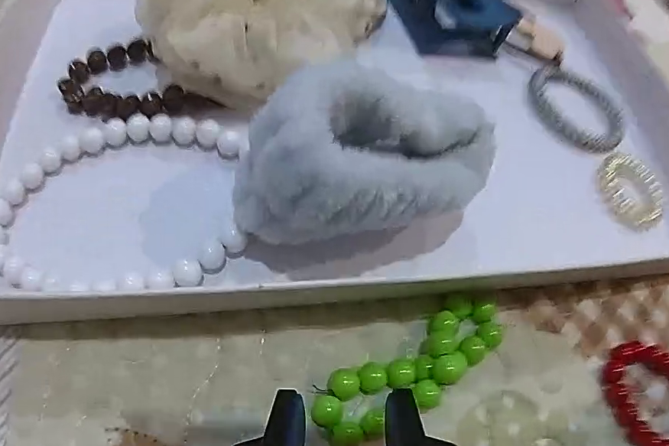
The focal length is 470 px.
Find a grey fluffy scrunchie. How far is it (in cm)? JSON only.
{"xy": [348, 151], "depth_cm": 11.4}
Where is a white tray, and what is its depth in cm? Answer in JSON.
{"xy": [127, 209], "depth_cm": 15.0}
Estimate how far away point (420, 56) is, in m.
0.208
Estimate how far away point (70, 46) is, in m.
0.175
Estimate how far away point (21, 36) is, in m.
0.155
